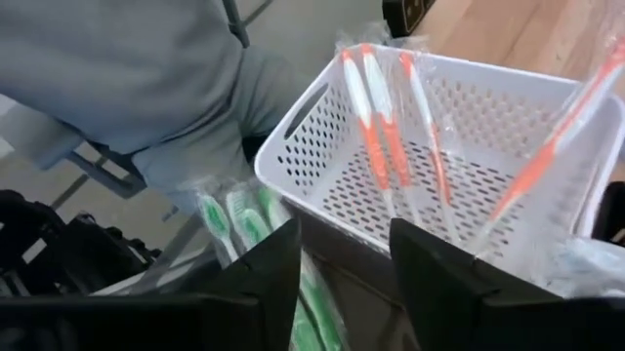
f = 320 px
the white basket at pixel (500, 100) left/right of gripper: Right
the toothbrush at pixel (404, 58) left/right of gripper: Right
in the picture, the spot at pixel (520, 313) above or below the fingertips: Below
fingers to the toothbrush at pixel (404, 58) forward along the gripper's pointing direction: 16.1 centimetres
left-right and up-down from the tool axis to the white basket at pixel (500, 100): Right: 12.2 centimetres, up: 2.8 centimetres
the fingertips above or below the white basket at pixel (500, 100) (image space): Below
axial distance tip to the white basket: 13.2 centimetres
